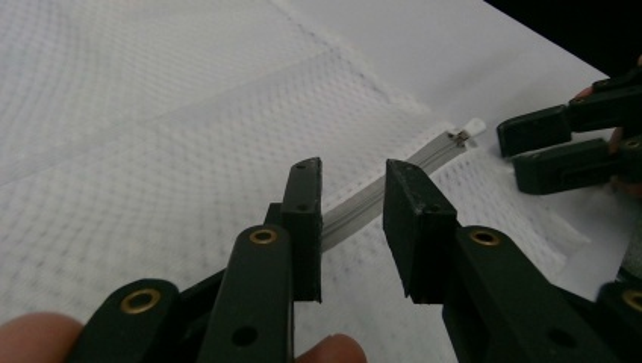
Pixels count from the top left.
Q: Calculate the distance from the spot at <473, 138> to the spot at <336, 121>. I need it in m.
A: 0.093
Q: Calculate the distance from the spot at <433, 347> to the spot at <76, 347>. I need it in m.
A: 0.124
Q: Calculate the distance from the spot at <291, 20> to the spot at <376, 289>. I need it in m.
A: 0.208
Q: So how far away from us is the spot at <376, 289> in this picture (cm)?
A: 14.5
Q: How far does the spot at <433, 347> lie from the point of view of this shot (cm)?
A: 13.3
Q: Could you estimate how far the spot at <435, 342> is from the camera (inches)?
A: 5.3
